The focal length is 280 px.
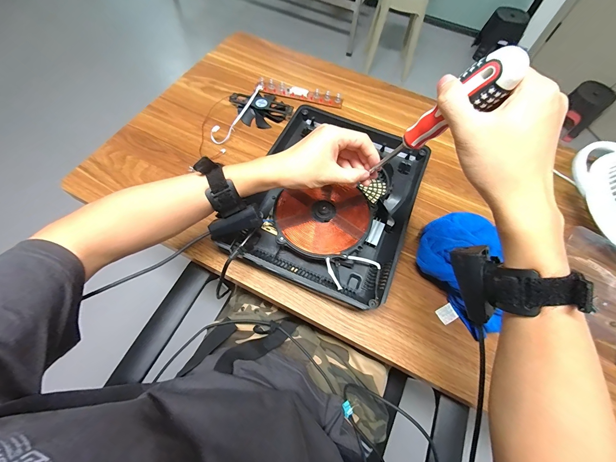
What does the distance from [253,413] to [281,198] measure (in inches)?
12.25

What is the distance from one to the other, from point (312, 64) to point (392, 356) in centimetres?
75.4

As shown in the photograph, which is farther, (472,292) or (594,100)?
(594,100)

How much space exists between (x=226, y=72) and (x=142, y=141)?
11.00 inches

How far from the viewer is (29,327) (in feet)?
0.802

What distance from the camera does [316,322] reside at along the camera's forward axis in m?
0.440

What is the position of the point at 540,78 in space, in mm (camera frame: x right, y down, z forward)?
(173, -113, 209)

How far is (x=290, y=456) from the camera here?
30.6 cm

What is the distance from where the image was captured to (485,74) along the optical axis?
0.214 metres

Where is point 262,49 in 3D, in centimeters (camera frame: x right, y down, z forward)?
(-12.6, -50.4, 78.2)

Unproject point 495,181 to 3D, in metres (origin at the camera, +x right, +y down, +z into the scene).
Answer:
(0.148, -0.039, 0.222)

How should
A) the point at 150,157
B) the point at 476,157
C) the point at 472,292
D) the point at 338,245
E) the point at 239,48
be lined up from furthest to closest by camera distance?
the point at 239,48
the point at 150,157
the point at 338,245
the point at 472,292
the point at 476,157

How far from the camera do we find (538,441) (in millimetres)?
206

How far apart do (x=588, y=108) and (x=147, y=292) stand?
2522 mm

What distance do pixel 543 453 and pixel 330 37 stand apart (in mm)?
2465

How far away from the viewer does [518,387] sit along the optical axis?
22.2 cm

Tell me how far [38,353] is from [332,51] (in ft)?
7.790

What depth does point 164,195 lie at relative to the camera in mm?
325

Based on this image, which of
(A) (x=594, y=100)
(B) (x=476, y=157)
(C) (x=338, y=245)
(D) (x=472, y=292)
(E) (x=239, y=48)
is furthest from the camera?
(A) (x=594, y=100)

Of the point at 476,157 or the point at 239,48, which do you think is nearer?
the point at 476,157

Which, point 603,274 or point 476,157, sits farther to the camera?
point 603,274

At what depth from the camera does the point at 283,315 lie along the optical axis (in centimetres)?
56.6

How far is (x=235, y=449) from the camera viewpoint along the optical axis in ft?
1.021
